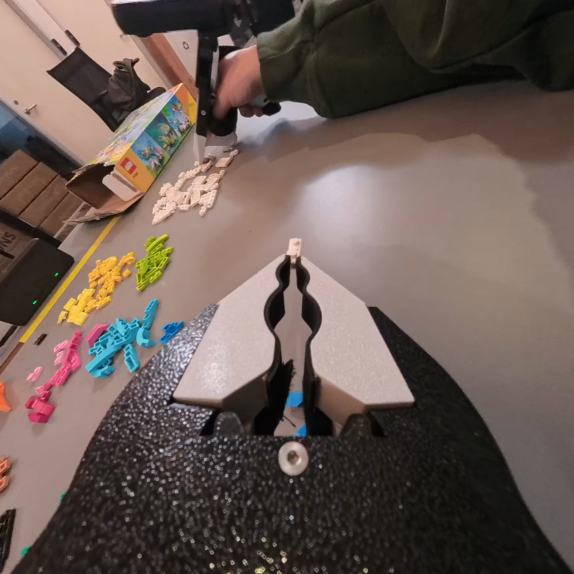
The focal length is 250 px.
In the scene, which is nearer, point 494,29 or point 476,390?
point 476,390

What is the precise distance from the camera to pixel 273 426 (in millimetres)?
153

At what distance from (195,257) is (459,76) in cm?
30.9

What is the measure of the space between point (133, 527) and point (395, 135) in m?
0.298

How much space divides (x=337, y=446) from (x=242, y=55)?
1.292ft

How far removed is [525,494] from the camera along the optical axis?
0.098 m

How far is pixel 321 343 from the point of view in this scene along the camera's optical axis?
0.080 m

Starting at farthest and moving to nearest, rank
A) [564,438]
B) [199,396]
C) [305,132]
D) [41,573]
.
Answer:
1. [305,132]
2. [564,438]
3. [199,396]
4. [41,573]

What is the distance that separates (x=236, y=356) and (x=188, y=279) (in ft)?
0.699

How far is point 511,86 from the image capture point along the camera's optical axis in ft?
0.671

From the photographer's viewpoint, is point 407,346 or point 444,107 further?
point 444,107

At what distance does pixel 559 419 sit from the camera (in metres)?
0.103

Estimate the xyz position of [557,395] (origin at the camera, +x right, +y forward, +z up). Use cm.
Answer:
(11.6, 10.7, -4.6)

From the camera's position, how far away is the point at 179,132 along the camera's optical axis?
51.8 cm

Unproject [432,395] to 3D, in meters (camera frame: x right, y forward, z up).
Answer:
(0.038, 0.066, -0.028)

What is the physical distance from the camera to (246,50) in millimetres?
293

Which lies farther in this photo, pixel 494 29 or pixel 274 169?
pixel 274 169

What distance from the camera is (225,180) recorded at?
348mm

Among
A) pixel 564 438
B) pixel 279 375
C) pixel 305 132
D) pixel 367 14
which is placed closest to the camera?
pixel 564 438

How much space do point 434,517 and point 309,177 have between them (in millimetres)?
272

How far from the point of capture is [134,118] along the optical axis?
0.539 m

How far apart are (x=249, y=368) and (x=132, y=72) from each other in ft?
10.952

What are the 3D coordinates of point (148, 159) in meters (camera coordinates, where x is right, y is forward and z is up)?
(-0.256, 0.462, 0.234)
